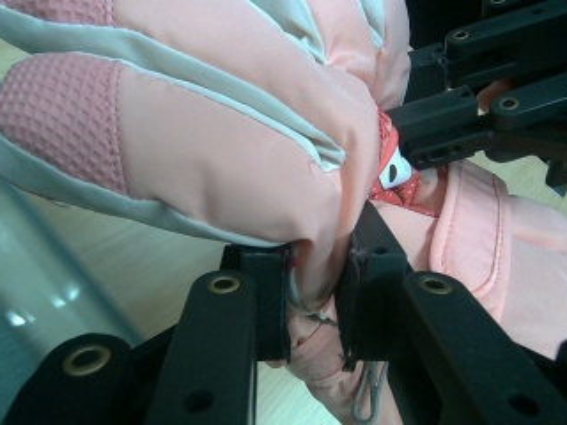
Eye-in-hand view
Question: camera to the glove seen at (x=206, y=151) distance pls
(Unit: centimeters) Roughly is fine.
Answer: About 7 cm

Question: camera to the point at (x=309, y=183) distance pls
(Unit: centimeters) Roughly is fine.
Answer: About 8 cm

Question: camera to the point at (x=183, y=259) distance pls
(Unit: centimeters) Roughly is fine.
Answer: About 28 cm

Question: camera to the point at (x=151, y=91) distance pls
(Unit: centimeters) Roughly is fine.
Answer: About 7 cm

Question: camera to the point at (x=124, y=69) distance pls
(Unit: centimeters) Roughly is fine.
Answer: About 7 cm

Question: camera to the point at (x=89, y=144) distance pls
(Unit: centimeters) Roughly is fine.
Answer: About 7 cm

